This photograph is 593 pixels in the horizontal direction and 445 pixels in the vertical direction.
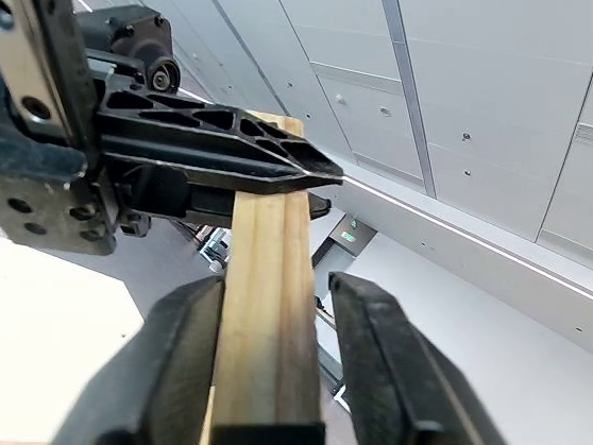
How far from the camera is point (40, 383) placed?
0.393 metres

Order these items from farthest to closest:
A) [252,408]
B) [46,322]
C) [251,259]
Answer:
[46,322], [251,259], [252,408]

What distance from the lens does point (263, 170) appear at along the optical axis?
0.380 feet

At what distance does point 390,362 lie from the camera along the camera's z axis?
0.059m

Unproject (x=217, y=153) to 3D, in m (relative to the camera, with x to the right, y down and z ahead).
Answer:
(-0.028, -0.024, 0.114)

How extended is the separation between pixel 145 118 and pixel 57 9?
0.038 metres

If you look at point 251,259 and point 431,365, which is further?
point 251,259

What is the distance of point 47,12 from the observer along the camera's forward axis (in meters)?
0.096

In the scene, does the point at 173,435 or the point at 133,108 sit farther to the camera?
the point at 133,108

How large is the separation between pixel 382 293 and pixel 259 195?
56 mm

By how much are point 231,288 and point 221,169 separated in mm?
43

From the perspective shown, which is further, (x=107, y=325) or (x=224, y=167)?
(x=107, y=325)

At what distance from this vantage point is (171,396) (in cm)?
6.2

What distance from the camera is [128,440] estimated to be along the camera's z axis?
5.2 cm

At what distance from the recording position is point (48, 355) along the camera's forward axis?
439 mm

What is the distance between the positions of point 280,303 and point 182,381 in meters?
0.036

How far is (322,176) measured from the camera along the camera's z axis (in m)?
0.123

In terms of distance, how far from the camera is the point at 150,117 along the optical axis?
11.2 cm

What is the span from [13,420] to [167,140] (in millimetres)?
425

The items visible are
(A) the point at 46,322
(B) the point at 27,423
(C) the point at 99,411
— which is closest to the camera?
(C) the point at 99,411

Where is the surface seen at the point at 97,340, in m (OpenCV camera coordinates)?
(-0.337, 0.200, 0.529)

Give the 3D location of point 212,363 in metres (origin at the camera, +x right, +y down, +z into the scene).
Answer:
(-0.024, 0.040, 0.089)

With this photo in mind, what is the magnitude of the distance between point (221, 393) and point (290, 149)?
0.086m
